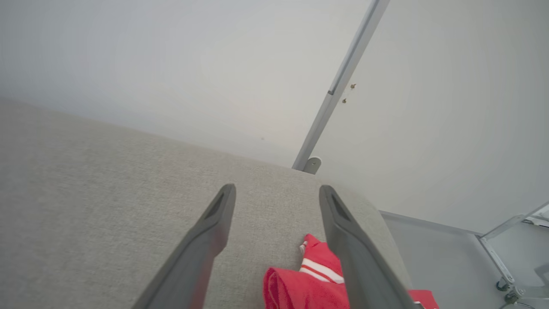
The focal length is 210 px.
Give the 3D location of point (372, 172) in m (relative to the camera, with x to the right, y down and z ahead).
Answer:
(0.347, 0.064, 0.750)

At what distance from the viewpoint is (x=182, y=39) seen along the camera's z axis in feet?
1.243

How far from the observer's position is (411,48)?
51.2 centimetres

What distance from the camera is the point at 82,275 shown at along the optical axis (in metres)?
0.175

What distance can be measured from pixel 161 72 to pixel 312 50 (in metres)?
0.299

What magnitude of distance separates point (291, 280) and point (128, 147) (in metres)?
0.285

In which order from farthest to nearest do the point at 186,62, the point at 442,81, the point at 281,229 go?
the point at 442,81 > the point at 186,62 > the point at 281,229

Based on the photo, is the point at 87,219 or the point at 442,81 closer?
the point at 87,219

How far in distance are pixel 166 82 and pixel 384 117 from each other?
0.575 meters

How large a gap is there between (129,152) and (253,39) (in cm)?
28.6

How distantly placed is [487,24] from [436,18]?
150 millimetres

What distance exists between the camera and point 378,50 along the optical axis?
50.7 cm

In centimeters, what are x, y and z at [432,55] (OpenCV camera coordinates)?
(40.3, -25.4, 52.7)

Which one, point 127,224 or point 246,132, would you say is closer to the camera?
point 127,224

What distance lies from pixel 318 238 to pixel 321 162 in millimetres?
427

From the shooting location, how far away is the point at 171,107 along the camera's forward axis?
454mm

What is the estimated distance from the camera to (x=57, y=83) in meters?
0.404

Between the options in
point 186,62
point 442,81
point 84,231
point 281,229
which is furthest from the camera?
point 442,81

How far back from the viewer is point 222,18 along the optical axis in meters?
0.367

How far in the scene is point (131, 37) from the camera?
1.210 feet

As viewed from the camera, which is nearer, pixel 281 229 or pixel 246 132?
pixel 281 229

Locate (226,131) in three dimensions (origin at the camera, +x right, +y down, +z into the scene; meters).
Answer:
(-0.112, -0.053, 0.502)

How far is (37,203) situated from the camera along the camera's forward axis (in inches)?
7.98
